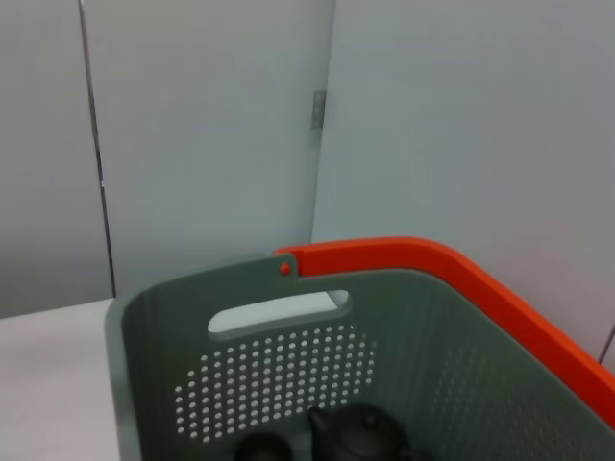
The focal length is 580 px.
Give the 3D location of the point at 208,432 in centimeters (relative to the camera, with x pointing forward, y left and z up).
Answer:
(46.7, 8.4, -15.8)

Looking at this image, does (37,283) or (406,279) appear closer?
(406,279)

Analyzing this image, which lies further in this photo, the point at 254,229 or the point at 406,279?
the point at 254,229

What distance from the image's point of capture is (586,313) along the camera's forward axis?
0.409 metres

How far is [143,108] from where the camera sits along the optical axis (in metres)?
0.629

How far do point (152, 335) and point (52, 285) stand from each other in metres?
0.382

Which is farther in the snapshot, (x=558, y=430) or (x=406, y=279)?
(x=406, y=279)

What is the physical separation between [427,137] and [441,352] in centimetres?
19.2

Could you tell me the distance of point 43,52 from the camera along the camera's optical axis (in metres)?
0.574

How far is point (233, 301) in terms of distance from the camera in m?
0.416

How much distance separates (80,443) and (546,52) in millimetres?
472

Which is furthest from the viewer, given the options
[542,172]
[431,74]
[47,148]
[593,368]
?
[47,148]

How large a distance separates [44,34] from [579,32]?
18.63 inches

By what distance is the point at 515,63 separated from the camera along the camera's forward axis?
42.4 cm

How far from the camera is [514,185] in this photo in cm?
44.6

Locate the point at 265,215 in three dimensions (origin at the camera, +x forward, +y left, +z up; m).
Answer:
(0.749, 0.062, 0.024)

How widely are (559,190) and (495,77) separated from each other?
0.100 meters

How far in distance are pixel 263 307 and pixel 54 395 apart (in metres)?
0.239

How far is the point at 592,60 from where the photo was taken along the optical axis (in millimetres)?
369

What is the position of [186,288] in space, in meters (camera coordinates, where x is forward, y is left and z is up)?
(0.390, 0.085, -0.037)

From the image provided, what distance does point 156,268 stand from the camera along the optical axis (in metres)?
0.737

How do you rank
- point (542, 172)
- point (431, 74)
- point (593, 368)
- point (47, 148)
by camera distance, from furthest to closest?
point (47, 148), point (431, 74), point (542, 172), point (593, 368)

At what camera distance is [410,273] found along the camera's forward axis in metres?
0.460
